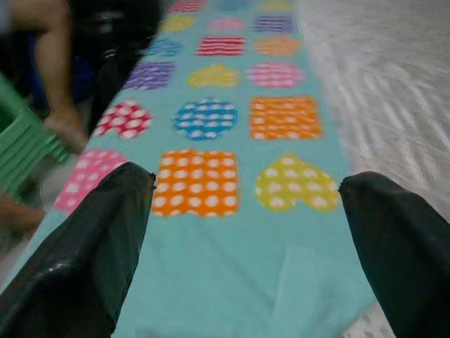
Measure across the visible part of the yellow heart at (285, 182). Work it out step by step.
Physical size: about 12.3 cm
Edge pixels: (256, 182), (335, 182)
Size in pixels = 335 - 256 = 79 px
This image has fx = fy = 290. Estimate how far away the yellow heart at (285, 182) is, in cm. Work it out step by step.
Depth = focal length * physical size / size in pixels = 290 * 12.3 / 79 = 45.2 cm
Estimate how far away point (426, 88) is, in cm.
63.7
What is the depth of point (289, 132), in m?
0.544
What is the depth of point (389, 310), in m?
0.076
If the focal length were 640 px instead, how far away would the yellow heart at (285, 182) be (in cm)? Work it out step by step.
Depth = focal length * physical size / size in pixels = 640 * 12.3 / 79 = 99.6 cm
